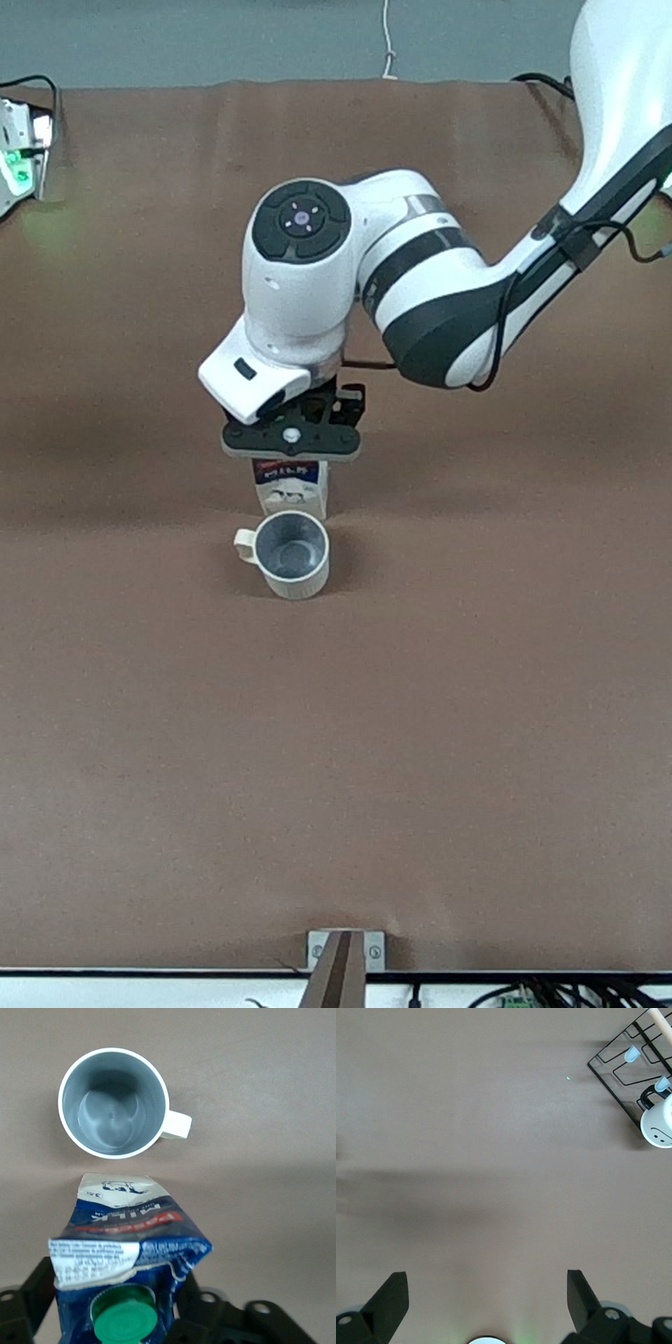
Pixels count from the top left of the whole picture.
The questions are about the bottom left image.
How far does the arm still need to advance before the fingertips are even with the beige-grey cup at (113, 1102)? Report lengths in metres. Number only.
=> 0.138
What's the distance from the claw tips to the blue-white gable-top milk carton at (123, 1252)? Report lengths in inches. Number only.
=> 2.3
